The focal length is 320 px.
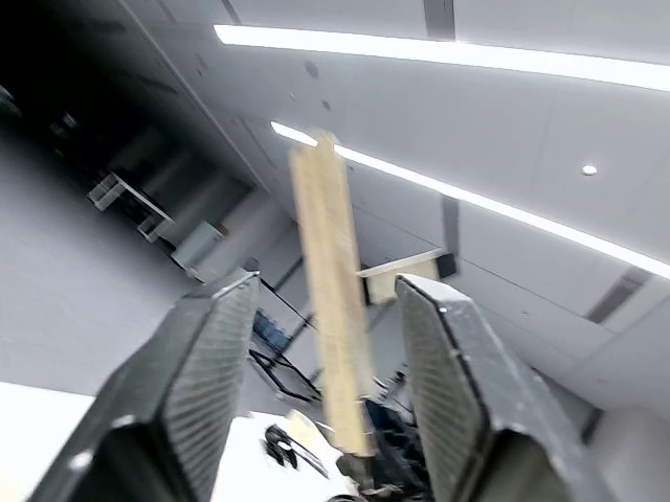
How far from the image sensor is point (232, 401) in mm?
82

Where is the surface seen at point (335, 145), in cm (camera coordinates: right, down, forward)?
(0.0, -7.1, 18.4)

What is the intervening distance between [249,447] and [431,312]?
2.635 feet

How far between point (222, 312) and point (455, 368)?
0.051 m

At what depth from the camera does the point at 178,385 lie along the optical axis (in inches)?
2.21

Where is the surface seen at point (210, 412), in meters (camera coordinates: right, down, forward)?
(-0.027, 0.031, 0.068)

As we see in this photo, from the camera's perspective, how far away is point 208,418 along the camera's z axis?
0.223 feet

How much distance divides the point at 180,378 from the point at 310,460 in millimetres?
943

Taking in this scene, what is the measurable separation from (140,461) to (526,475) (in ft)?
0.200

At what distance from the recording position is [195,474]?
0.205 feet

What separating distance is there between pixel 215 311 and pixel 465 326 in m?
0.053

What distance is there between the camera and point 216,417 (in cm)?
7.2

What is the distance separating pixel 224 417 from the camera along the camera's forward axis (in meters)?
0.076

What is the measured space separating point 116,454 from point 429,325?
2.40 inches

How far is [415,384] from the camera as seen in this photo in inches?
3.16

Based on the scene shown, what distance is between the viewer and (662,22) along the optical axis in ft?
4.072

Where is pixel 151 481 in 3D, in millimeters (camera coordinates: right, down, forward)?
(-33, 38, 56)

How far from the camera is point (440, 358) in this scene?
64 millimetres
